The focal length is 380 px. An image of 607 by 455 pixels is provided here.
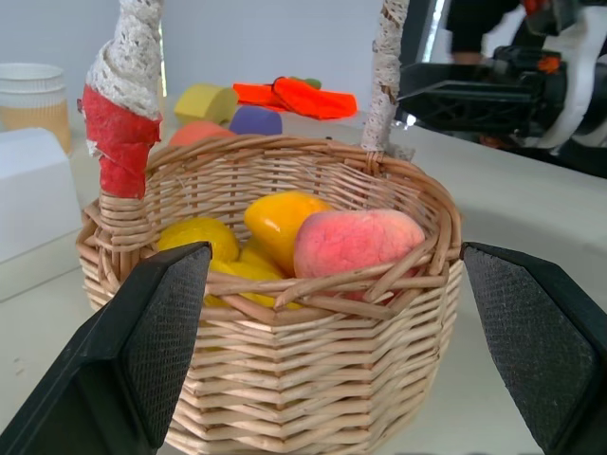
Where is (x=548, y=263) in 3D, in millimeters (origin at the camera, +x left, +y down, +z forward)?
(-51, 7, 78)

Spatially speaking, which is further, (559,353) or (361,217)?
(361,217)

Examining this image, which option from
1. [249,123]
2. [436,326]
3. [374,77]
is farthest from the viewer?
[249,123]

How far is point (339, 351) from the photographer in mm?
140

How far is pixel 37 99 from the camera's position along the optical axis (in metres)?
0.417

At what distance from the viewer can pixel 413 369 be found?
16.9cm

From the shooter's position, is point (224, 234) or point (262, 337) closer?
point (262, 337)

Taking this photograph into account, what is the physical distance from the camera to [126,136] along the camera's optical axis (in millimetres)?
122

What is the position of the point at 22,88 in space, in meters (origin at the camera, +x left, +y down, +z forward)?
(0.311, -0.157, 0.407)

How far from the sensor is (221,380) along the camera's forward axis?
0.475 ft

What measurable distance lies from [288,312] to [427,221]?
12.5 cm

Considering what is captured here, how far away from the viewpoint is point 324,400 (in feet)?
0.491

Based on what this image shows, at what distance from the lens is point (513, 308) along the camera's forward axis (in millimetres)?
79

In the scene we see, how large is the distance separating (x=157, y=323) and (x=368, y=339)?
93mm

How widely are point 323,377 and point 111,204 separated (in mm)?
103

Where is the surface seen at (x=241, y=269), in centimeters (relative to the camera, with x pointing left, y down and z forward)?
(3.4, 2.2, 20.3)

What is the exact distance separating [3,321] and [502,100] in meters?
0.329

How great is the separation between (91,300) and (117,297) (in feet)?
0.375

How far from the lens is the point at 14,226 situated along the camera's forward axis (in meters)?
0.290

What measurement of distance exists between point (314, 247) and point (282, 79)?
0.648 metres

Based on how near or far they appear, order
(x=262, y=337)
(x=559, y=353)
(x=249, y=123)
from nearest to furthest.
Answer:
(x=559, y=353) → (x=262, y=337) → (x=249, y=123)

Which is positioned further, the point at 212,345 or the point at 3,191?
the point at 3,191

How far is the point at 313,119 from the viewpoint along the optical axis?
0.741 metres
